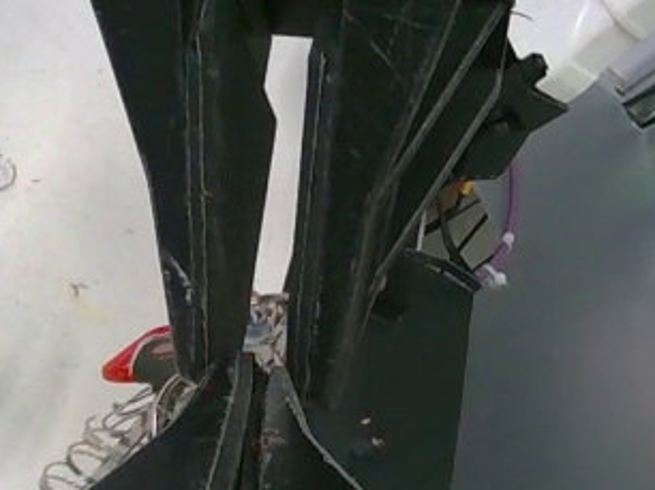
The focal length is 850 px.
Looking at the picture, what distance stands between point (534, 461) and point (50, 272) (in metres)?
0.318

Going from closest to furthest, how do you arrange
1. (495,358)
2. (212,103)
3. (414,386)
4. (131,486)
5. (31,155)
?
(131,486) < (212,103) < (31,155) < (414,386) < (495,358)

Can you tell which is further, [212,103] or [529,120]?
[529,120]

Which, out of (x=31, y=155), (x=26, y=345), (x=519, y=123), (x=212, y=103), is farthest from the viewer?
(x=519, y=123)

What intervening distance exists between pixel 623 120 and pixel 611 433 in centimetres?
32.4

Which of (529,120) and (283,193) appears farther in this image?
(283,193)

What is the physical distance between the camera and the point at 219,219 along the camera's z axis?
0.449 feet

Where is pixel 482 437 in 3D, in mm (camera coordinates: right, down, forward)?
(94, 118, 515)

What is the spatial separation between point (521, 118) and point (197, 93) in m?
0.356

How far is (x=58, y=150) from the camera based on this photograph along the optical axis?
1.443 feet

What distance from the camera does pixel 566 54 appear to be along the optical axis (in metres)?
0.431

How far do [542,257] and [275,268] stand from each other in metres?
0.236

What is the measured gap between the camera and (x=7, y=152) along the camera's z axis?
42.2 centimetres

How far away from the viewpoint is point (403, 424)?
0.483 metres

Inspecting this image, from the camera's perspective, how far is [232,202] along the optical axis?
13.9cm

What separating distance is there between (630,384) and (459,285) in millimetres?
164

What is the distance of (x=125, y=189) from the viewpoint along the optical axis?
1.482 feet

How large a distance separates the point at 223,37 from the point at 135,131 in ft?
0.064

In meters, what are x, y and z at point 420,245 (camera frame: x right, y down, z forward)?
(0.060, 0.000, 0.556)

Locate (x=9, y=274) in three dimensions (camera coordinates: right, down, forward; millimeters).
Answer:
(-152, 14, 393)

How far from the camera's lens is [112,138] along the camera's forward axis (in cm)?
46.2

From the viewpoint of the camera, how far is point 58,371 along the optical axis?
386 millimetres
